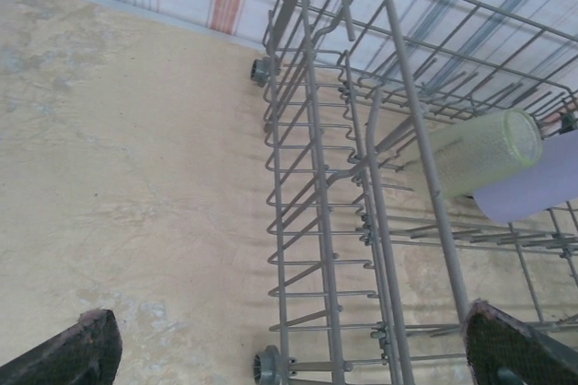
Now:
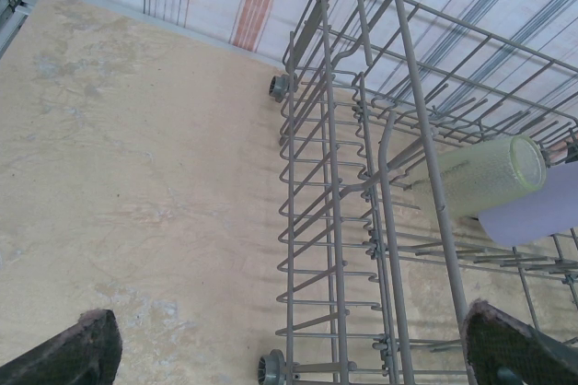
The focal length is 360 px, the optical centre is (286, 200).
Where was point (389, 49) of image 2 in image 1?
[374, 24]
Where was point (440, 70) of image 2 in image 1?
[428, 44]
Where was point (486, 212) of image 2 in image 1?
[481, 190]
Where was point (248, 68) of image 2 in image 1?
[227, 52]
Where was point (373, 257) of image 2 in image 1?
[367, 243]
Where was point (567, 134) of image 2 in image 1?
[560, 104]
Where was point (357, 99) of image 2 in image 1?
[343, 80]
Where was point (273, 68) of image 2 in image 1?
[254, 51]
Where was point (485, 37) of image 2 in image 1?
[473, 6]
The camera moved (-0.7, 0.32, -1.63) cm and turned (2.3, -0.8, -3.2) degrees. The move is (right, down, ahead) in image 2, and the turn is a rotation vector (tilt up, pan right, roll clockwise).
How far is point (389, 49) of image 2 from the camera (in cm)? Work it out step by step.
Same point in image 1: (374, 24)
Lens distortion: small
Without the rotation = (374, 24) rotated by (-2.3, 0.8, 3.2) degrees = (387, 46)
Parallax in y = 46 − 49 = -3 px, too small to triangulate
Depth ≈ 51.7 cm
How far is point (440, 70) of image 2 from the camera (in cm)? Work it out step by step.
Same point in image 1: (428, 44)
Lens distortion: small
Without the rotation = (428, 44) rotated by (-2.3, 0.8, 3.2) degrees = (440, 68)
Parallax in y = 68 − 70 = -2 px, too small to triangulate
Depth ≈ 53.5 cm
